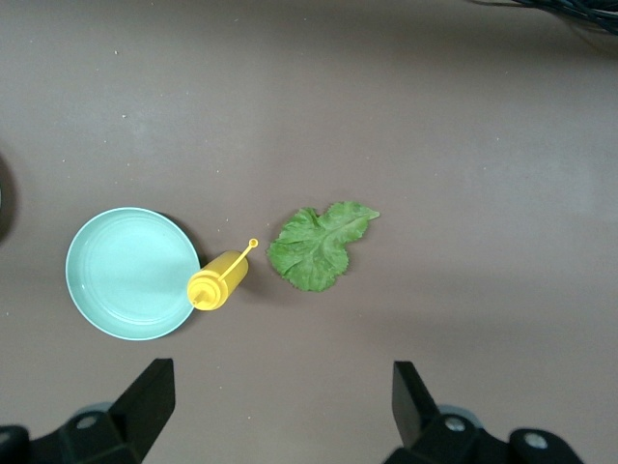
How far do I need to slide sideways to line up with the yellow squeeze bottle at column 210, row 284? [cm] Answer: Left: 9.9 cm.
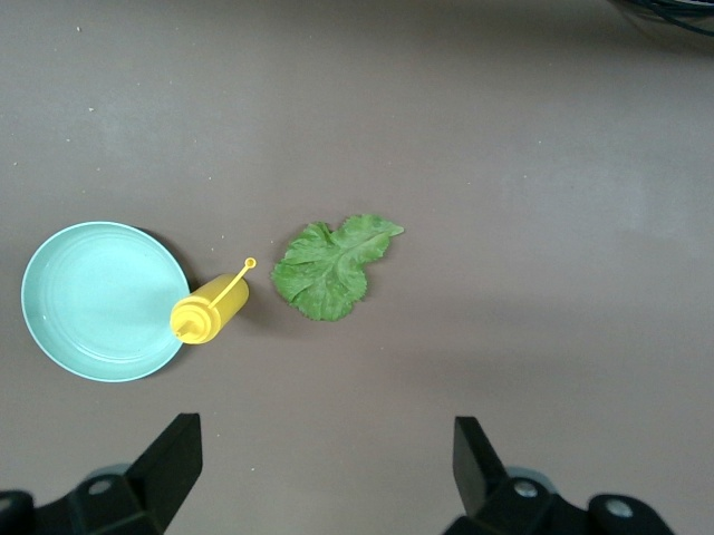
How far do I need to slide sideways to line up with the yellow squeeze bottle at column 202, row 312? [cm] Answer: Left: 13.2 cm.
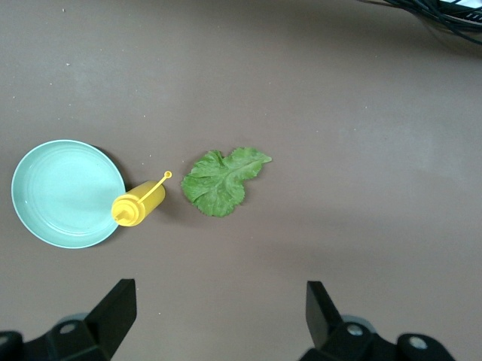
How far do I need to slide sideways to line up with the yellow squeeze bottle at column 131, row 207? [cm] Answer: Left: 13.9 cm.
